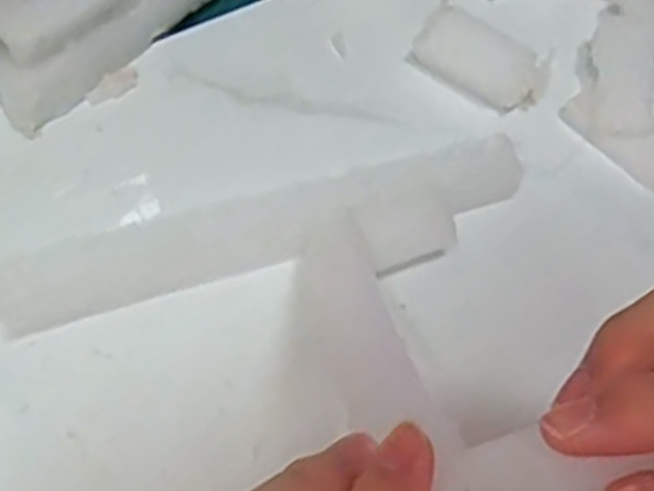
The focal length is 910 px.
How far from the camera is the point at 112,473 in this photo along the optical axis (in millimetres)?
376

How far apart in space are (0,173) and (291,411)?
0.599 ft

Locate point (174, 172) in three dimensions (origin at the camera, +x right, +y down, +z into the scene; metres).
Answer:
(-0.073, -0.035, 0.440)

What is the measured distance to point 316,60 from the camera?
1.569ft

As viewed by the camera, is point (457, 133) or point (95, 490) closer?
point (95, 490)

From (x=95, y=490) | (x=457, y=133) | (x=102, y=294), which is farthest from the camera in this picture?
(x=457, y=133)

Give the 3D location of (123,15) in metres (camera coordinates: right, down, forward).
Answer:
(-0.099, -0.112, 0.449)

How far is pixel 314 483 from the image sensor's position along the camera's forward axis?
0.180 meters

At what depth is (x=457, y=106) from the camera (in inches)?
18.25

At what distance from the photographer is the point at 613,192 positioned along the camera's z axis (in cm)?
44.4

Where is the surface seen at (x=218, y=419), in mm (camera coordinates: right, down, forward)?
(-46, 73, 386)

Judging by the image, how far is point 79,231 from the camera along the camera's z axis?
1.407ft

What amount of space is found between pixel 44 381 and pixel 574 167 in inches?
10.52

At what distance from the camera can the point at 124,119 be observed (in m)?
0.456

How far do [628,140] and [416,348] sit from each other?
0.502 ft

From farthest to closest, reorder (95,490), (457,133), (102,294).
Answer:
(457,133) > (102,294) > (95,490)

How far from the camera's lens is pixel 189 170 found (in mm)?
439

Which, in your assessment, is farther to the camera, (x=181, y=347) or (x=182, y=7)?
(x=182, y=7)

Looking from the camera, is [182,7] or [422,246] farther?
[182,7]

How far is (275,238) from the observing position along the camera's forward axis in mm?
413

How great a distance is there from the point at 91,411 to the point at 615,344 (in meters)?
0.258

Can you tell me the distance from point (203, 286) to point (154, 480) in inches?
3.43

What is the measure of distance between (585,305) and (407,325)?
86 millimetres
